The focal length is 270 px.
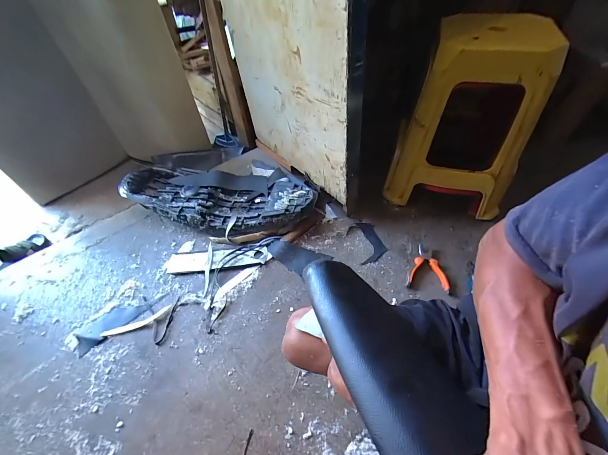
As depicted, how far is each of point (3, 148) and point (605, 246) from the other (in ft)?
5.557

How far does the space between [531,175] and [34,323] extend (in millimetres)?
1906

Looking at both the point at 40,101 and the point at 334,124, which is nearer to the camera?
the point at 334,124

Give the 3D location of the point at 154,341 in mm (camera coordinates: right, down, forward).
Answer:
(-381, 291, 699)

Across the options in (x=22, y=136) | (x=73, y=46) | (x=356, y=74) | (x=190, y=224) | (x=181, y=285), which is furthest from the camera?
(x=22, y=136)

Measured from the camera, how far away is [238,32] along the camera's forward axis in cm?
82.9

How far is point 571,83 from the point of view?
107.9cm

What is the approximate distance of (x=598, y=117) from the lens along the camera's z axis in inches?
43.77

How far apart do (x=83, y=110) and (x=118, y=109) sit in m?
0.137

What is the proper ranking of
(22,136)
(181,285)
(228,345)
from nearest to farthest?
(228,345), (181,285), (22,136)

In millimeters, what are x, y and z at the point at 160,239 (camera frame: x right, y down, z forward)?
(-476, 42, 911)

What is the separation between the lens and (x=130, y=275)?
832 millimetres

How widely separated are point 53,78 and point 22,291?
0.813m

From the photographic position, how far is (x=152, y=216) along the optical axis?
97.1 centimetres

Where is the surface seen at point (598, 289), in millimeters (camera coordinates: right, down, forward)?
(219, 47, 204)

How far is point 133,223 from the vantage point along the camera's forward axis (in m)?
0.973

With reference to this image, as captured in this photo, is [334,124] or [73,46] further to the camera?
[73,46]

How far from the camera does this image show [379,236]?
0.873 metres

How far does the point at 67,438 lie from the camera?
1.888ft

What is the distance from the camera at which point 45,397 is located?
2.069 feet

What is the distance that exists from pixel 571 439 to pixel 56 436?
33.95 inches

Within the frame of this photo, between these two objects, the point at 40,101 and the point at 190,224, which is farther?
the point at 40,101

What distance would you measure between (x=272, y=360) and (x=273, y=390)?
6.2 cm
